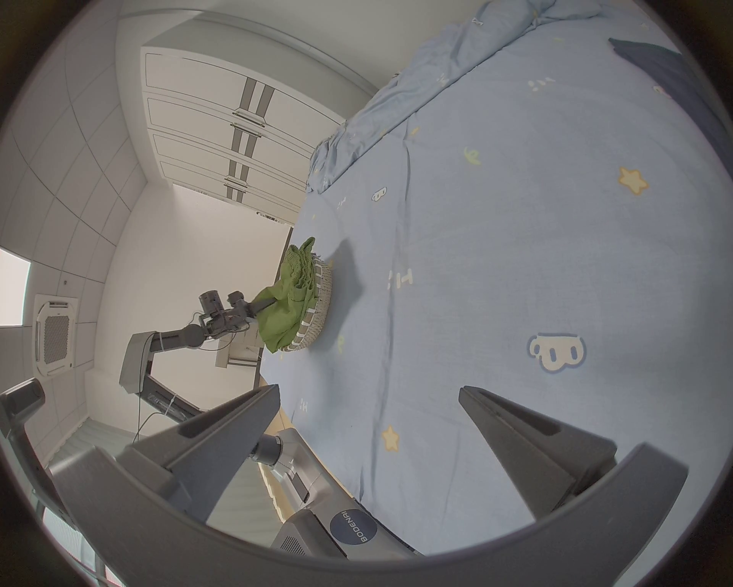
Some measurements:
Between point x=350, y=276 and point x=354, y=153, the more distant from the lens is point x=354, y=153.
The camera is separated from point x=224, y=357 by 259.5 centimeters.
From the look of it, point x=543, y=279 is 15.3 centimeters from the camera.
Looking through the camera, point x=369, y=269 is about 39.3 centimeters away.
Point x=283, y=184 lies at roughly 158.5 centimeters from the camera.
Point x=230, y=216 is at a depth of 276.8 centimeters.
